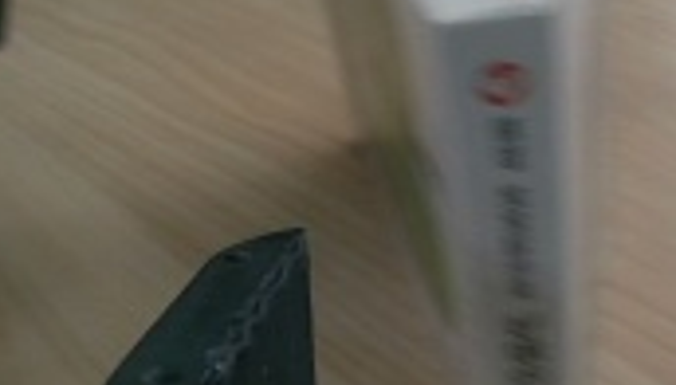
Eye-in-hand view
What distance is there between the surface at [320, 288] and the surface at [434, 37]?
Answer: Estimated: 6.4 inches.
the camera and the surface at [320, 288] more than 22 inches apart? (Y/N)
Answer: N.
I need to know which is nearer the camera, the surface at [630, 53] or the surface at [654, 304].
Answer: Pretty sure it's the surface at [654, 304].
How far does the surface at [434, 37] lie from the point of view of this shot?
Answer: Roughly 4.3 inches.
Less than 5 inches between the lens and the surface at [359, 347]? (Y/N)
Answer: N.
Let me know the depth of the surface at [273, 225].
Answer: I'd estimate 11.5 inches.
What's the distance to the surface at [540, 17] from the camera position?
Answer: About 4.2 inches.
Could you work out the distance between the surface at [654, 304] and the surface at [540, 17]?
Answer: ~6.1 inches
